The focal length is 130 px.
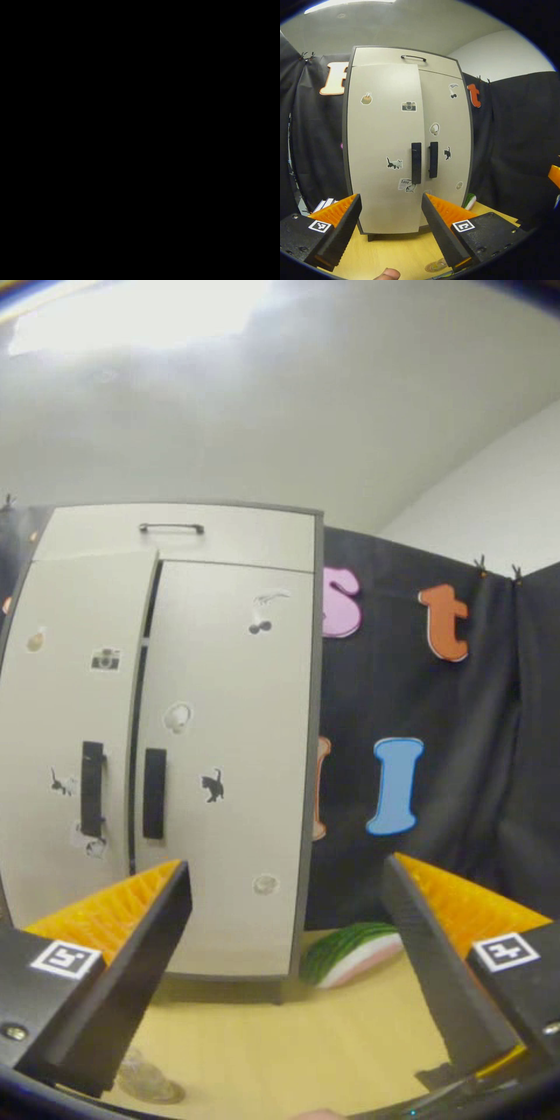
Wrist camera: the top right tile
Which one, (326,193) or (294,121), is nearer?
(294,121)

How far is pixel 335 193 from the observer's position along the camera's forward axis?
600 millimetres

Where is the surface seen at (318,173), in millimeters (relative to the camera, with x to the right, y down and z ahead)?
(-612, 237, 546)

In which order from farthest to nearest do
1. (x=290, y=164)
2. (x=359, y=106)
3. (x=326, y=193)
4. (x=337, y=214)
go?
1. (x=326, y=193)
2. (x=290, y=164)
3. (x=359, y=106)
4. (x=337, y=214)

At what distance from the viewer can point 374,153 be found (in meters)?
0.361

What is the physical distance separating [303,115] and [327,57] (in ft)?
1.770

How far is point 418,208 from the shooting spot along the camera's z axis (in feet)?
1.294

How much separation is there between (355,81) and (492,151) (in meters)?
1.203

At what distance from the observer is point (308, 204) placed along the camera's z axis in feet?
1.499

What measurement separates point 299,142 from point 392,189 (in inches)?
25.13

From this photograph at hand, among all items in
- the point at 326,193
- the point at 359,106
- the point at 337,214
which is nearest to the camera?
the point at 337,214

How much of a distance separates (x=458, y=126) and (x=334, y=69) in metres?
0.848

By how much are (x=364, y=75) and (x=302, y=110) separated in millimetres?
532

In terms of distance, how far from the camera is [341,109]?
1.998 ft

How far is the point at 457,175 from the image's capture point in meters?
0.493

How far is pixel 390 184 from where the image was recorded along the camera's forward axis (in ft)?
1.215

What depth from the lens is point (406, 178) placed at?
38.3cm

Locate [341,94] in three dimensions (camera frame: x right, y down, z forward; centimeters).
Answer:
(-46.1, -32.7, 59.8)

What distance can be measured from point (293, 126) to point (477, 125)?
4.531 feet

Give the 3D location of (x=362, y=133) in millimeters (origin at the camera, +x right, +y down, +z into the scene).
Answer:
(-173, -23, 347)

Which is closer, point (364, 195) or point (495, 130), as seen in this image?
point (364, 195)

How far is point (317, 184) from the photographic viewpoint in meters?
0.536

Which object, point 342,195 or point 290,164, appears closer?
point 290,164
